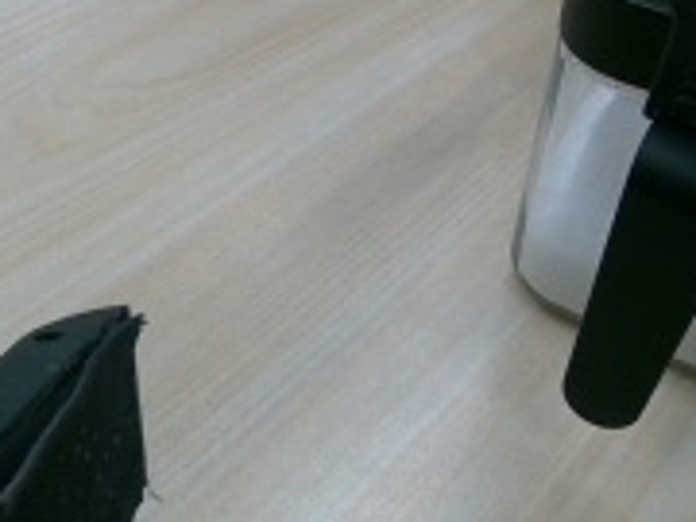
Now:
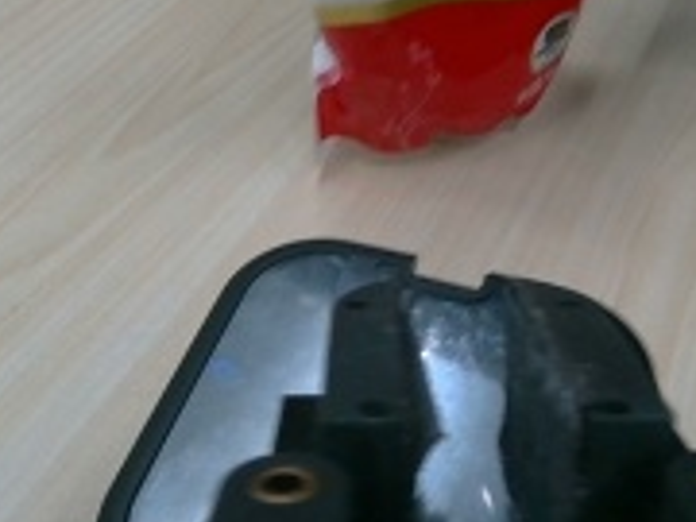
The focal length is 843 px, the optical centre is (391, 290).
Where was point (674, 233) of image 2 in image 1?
out of view
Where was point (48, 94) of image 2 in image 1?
out of view
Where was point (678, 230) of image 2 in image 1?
out of view
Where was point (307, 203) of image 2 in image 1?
out of view
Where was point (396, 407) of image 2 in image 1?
on the gripper
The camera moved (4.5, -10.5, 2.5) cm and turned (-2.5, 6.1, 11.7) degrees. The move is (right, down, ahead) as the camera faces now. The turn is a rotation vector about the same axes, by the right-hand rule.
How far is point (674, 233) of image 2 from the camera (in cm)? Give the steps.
Same point in image 1: out of view, so can't triangulate
Estimated depth: about 27.4 cm
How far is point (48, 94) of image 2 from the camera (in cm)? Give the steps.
Same point in image 1: out of view, so can't triangulate
Estimated depth: about 31.8 cm
